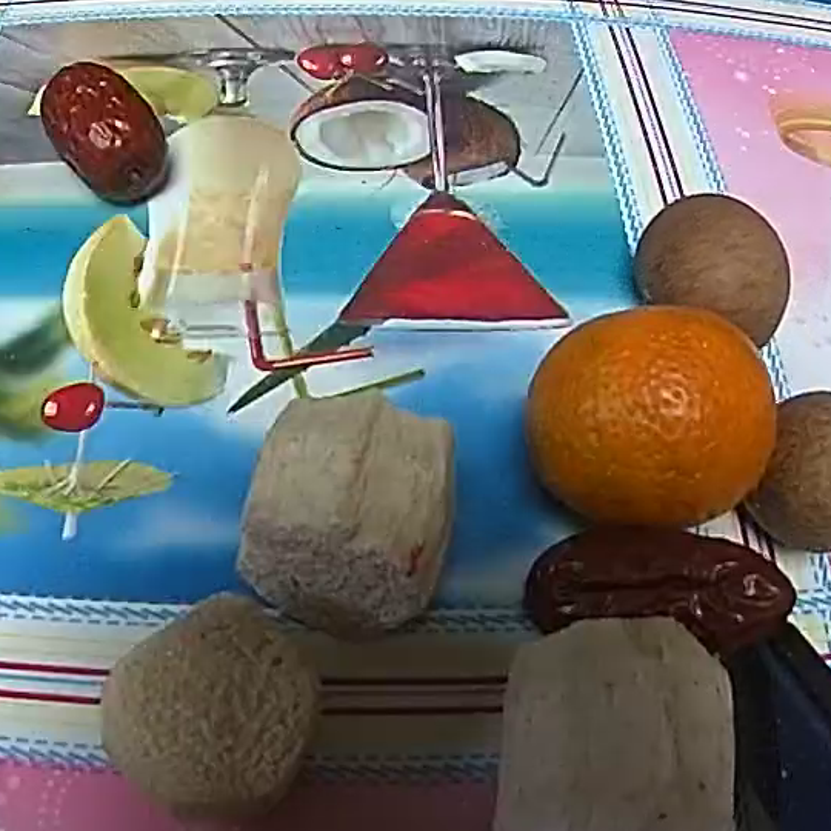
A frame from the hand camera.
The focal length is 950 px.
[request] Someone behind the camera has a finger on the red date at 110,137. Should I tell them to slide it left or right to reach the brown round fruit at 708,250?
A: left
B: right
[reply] B
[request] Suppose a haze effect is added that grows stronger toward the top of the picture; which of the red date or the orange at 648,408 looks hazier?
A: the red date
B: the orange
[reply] A
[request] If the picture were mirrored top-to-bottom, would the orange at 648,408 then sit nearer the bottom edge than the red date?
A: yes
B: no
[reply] B
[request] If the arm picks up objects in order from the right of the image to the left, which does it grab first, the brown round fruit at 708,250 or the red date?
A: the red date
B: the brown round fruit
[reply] B
